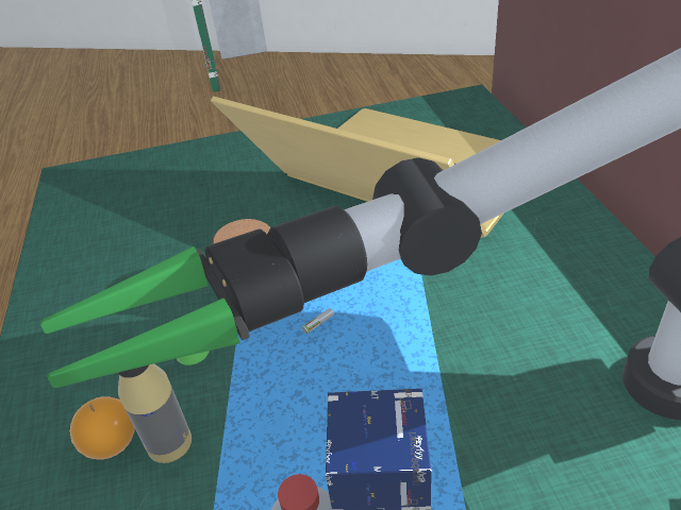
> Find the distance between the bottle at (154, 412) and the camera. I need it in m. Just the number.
0.590
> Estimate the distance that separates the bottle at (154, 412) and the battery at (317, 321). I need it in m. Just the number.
0.237
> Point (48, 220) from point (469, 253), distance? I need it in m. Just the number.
0.758
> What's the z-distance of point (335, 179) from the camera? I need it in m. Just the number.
0.931
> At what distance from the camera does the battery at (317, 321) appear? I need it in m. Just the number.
0.763
